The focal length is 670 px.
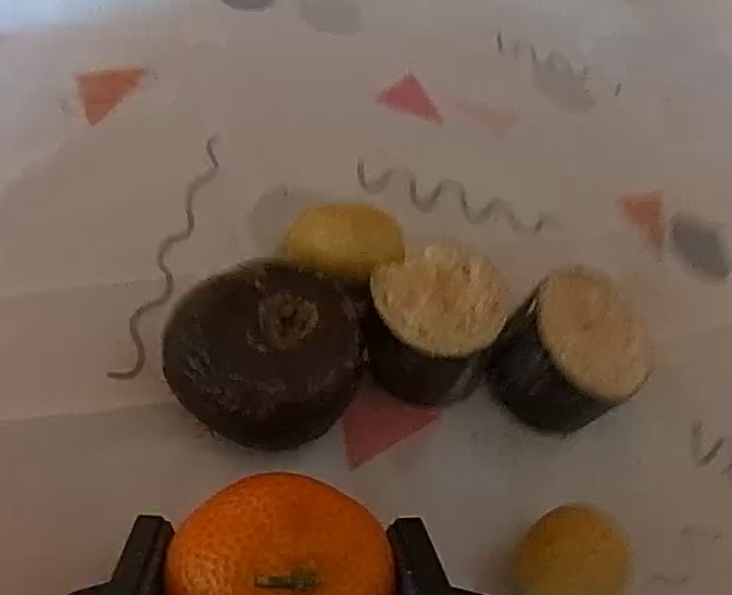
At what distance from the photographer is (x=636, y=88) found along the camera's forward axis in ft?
0.930

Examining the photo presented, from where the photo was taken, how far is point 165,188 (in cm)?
17.9

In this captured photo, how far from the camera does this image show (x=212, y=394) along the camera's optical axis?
128 mm

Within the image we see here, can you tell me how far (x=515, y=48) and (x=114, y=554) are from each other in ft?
0.818

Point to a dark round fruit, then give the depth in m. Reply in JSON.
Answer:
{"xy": [261, 351], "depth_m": 0.132}

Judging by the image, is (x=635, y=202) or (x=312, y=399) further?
(x=635, y=202)

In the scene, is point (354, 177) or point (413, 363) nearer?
point (413, 363)

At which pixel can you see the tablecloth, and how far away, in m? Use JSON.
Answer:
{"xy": [500, 58], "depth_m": 0.264}

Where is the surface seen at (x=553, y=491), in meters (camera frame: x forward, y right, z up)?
(0.154, 0.047, -0.046)

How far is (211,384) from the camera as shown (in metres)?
0.128

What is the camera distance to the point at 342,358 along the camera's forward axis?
137mm

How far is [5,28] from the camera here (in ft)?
0.666

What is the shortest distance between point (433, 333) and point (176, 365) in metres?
0.055

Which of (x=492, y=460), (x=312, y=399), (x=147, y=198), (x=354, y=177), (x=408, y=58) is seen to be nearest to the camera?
(x=312, y=399)

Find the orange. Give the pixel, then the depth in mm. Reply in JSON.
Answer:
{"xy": [279, 586], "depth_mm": 89}

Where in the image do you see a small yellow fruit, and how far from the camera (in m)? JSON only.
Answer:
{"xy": [344, 242], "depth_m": 0.157}

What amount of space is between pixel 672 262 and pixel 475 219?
0.253ft

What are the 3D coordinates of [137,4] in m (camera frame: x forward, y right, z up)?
(0.224, -0.082, 0.112)

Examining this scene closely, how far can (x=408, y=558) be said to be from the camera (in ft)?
0.326

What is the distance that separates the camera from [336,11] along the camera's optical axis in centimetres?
25.0

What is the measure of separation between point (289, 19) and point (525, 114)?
0.316 feet
